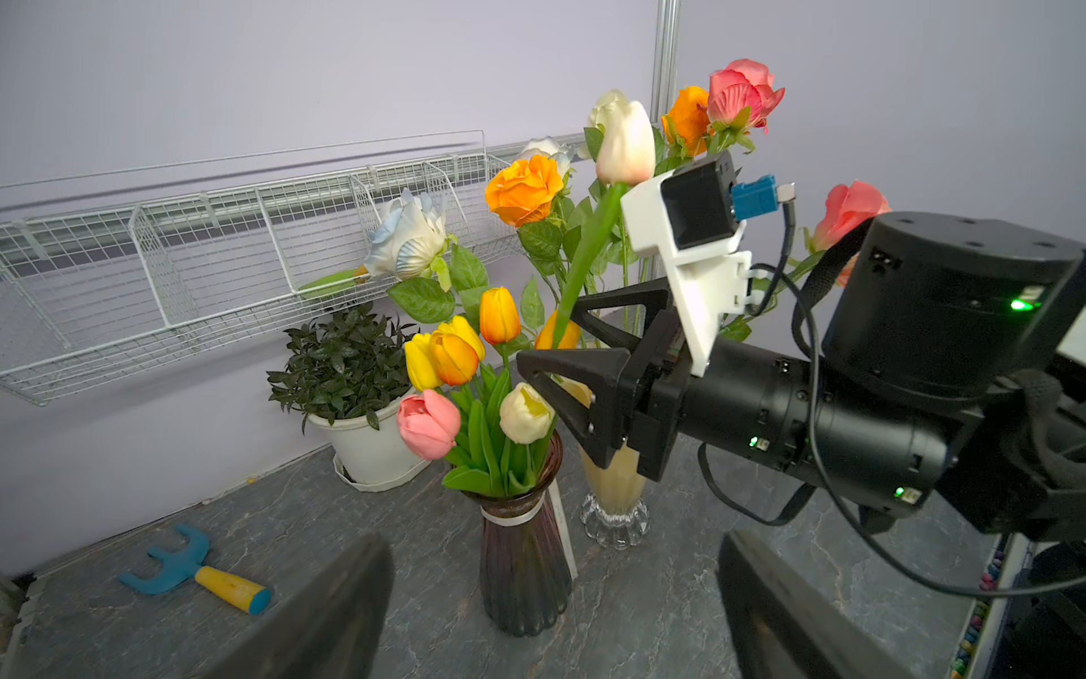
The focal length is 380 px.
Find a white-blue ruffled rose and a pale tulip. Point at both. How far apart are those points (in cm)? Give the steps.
White-blue ruffled rose: at (409, 239), depth ≈ 31.4 cm
Pale tulip: at (526, 413), depth ≈ 25.7 cm
Difference across the image ≈ 15.9 cm
Depth difference = 31.4 − 25.7 = 5.7 cm
Total distance = √(difference across the image² + depth difference²) = √(15.9² + 5.7²) = 16.9 cm
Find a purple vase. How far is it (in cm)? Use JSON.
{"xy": [526, 583], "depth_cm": 36.9}
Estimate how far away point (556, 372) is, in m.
0.20
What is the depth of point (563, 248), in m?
0.42
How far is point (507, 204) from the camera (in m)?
0.37
